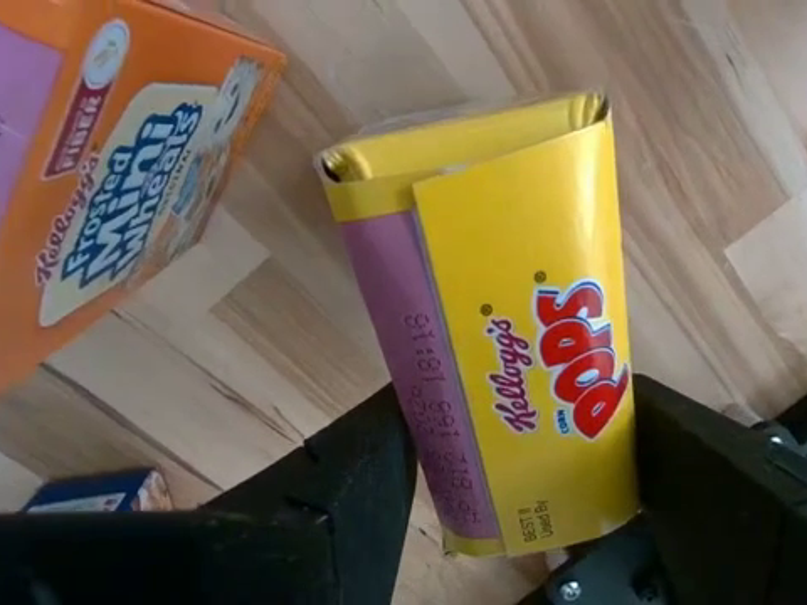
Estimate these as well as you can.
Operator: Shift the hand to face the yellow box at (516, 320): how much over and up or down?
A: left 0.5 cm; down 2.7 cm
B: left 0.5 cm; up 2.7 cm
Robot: B
